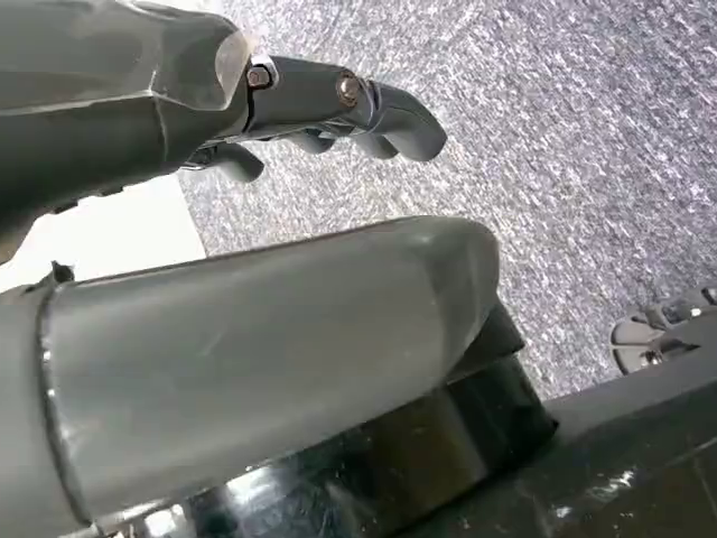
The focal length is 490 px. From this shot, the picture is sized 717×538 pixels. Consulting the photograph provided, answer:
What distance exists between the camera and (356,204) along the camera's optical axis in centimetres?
80.6

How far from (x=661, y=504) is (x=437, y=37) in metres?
0.672

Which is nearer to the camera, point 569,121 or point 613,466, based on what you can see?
point 613,466

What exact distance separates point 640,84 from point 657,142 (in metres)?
0.061

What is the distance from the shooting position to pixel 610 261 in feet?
1.813

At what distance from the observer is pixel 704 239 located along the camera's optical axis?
1.608ft

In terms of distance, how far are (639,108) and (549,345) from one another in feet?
0.916

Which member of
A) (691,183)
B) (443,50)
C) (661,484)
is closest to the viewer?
(661,484)

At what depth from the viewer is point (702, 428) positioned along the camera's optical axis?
0.091 metres

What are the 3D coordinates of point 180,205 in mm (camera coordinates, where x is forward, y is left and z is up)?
(1191, 449, 160)

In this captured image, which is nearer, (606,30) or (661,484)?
(661,484)

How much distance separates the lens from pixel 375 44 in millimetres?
727

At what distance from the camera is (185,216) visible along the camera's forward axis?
1184mm

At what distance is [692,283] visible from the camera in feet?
1.650

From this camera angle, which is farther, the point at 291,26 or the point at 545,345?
the point at 291,26

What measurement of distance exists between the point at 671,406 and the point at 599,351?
1.732ft

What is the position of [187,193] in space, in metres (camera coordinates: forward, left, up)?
(1.203, 0.436, 0.193)

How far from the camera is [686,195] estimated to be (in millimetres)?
496

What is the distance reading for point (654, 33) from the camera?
19.43 inches

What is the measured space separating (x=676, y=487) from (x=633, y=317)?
515 millimetres

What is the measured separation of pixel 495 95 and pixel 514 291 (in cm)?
24.5

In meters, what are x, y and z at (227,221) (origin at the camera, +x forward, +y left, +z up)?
(1.092, 0.300, 0.109)

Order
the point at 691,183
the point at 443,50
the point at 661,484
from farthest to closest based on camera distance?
the point at 443,50
the point at 691,183
the point at 661,484
